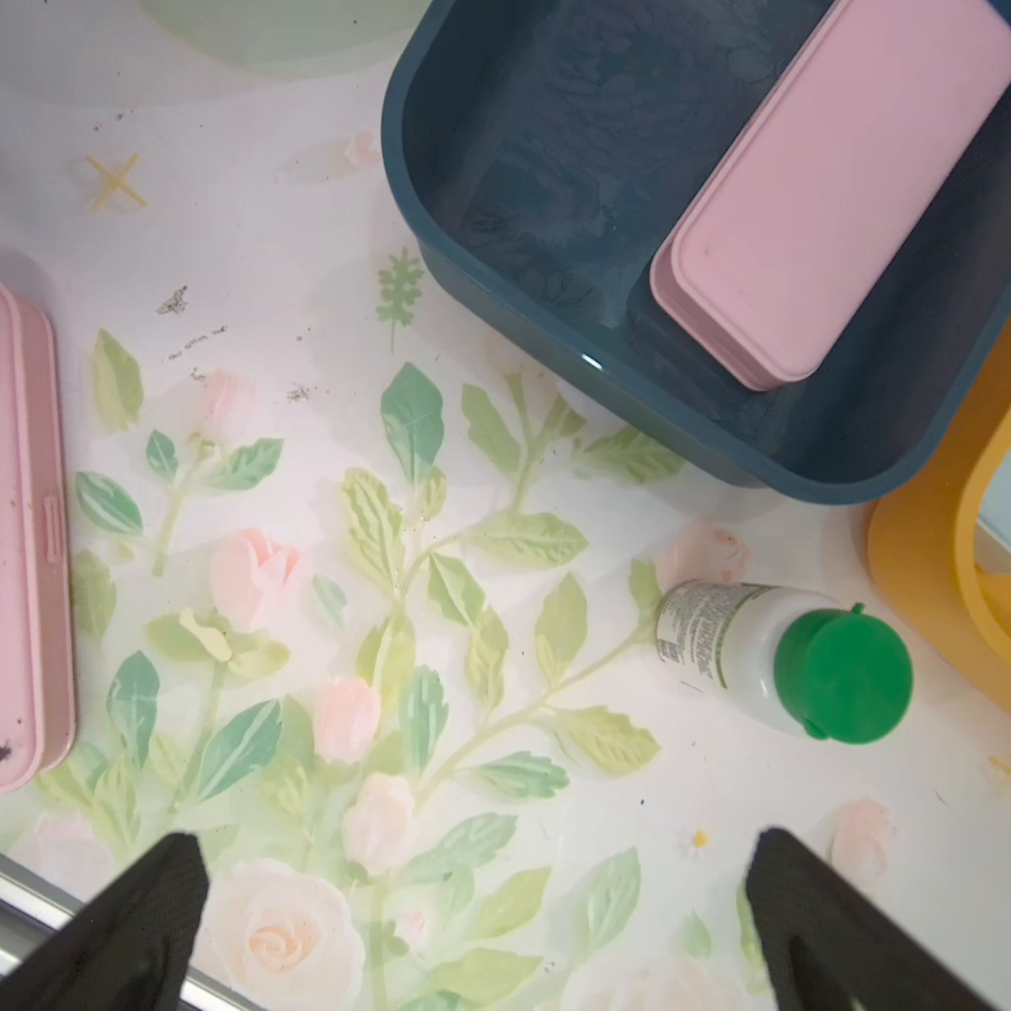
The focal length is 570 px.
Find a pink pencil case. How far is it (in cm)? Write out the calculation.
Position in the image: (800, 219)
Edge pixels: (755, 115), (913, 225)
Apparent size = √((913 - 755)² + (225 - 115)²) = 193 px
Physical size ≈ 8.9 cm
Depth = focal length × physical size / apparent size = 570 × 8.9 / 193 = 26.3 cm
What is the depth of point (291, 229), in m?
0.270
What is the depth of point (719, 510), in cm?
28.6
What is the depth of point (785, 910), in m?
0.083
